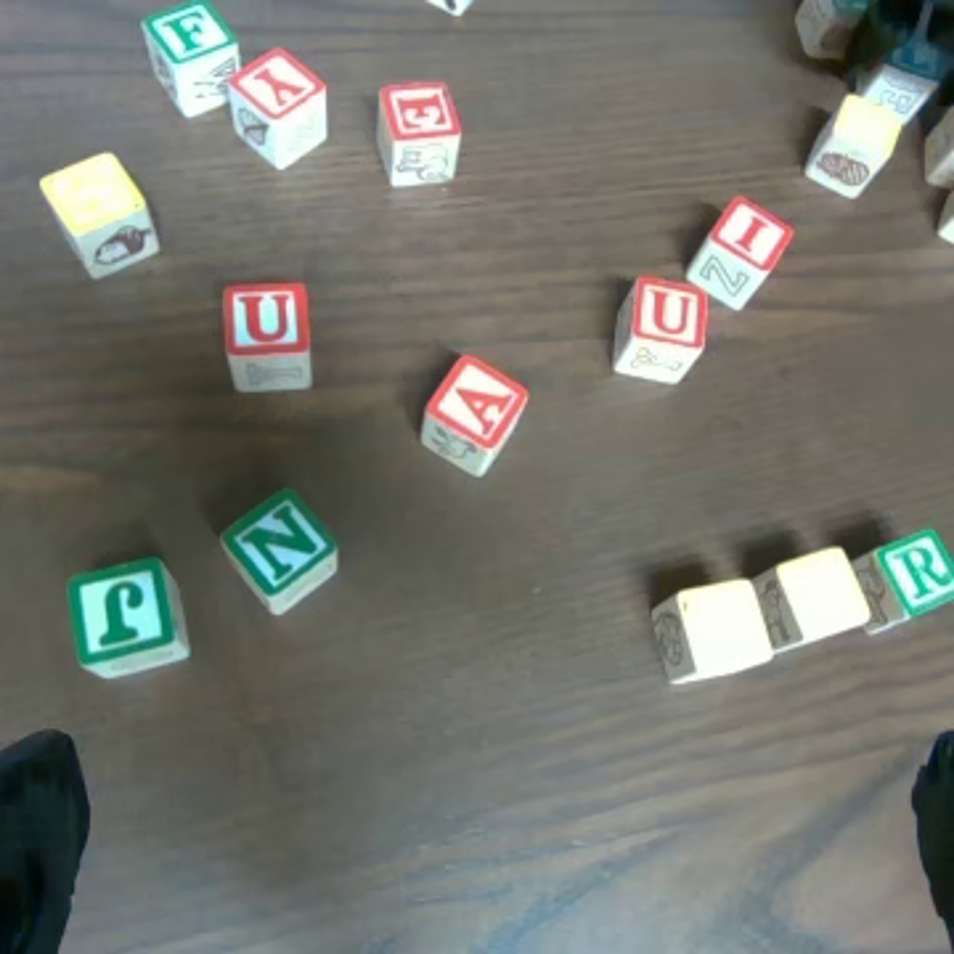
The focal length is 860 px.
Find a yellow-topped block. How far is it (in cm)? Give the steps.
Location: (91, 189)
Endpoints: (56, 212), (127, 176)
Apparent span = sqrt((127 - 56)^2 + (212 - 176)^2) = 80 px
Actual span ≈ 2.9 cm
Depth = focal length * actual span / apparent span = 860 * 2.9 / 80 = 31.2 cm
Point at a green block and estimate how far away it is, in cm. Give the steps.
Location: (279, 541)
Endpoints: (252, 510), (311, 589)
Apparent span = sqrt((311 - 252)^2 + (589 - 510)^2) = 99 px
Actual span ≈ 3.3 cm
Depth = focal length * actual span / apparent span = 860 * 3.3 / 99 = 28.7 cm
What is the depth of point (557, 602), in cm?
32.7
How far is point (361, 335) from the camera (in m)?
0.354
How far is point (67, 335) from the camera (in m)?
0.334
